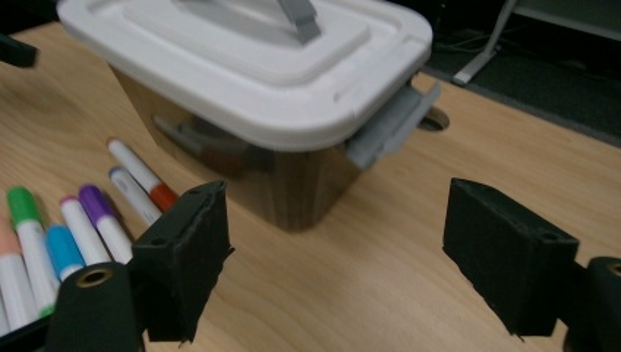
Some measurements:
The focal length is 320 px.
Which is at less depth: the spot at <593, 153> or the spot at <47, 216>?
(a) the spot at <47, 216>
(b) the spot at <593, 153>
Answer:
a
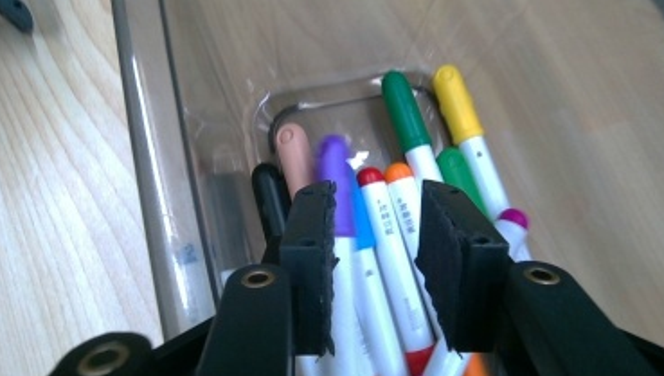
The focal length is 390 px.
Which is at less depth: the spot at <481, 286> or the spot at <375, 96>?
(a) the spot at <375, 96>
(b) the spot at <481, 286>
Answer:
b
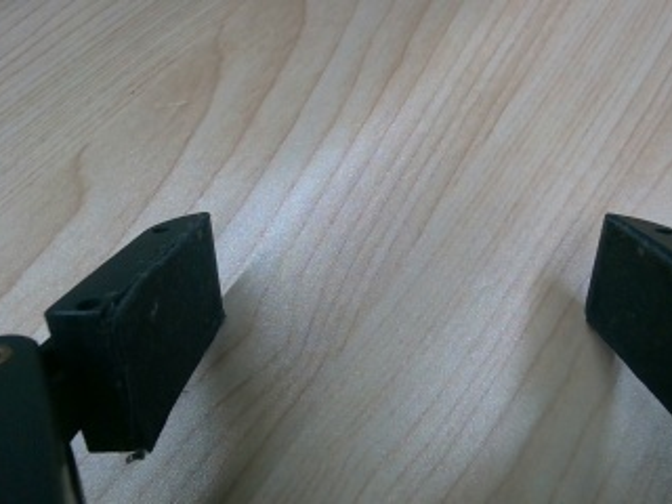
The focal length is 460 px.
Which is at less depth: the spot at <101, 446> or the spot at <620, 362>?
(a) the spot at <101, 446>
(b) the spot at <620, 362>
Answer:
a
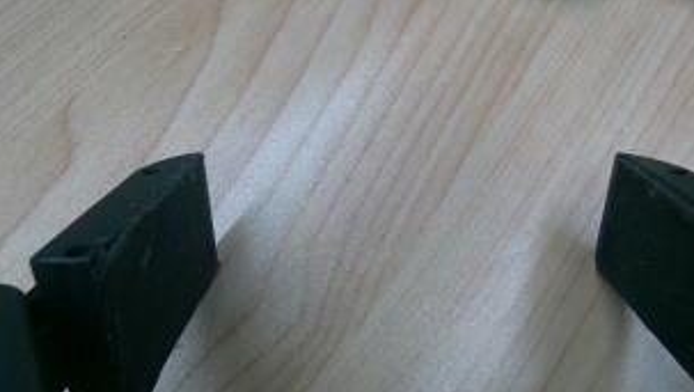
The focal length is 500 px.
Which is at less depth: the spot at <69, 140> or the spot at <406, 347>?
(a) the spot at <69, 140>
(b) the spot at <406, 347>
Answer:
b
